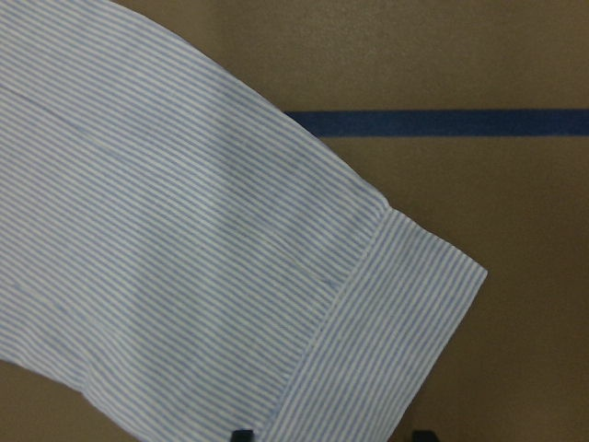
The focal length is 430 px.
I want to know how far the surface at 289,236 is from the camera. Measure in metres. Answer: 0.164 m.
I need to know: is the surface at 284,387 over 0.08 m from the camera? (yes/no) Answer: Yes.
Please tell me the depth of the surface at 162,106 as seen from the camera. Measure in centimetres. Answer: 16.8 cm.
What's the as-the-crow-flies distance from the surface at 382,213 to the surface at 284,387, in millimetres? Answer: 74 mm.
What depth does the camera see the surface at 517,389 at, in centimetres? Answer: 15.7 cm.
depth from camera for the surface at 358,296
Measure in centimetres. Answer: 16.1 cm.
